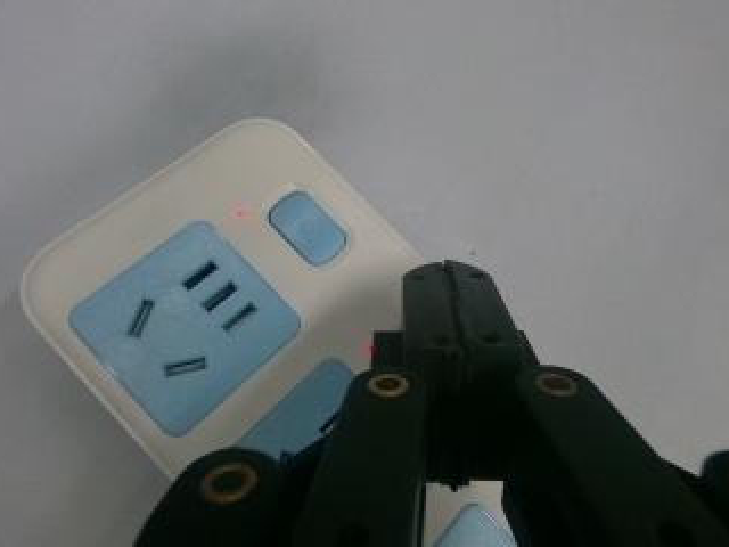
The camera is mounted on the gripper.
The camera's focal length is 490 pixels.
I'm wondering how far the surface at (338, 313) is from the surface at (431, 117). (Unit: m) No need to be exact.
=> Straight line: 0.09 m.
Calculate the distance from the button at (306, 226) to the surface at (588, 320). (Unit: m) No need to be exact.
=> About 0.09 m.
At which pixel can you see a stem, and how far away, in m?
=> This image doesn't seem to have a stem in it.
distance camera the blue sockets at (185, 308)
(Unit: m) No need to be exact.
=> Somewhere near 0.11 m.
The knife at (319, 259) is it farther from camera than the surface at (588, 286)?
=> I don't see the knife anywhere in the frame.
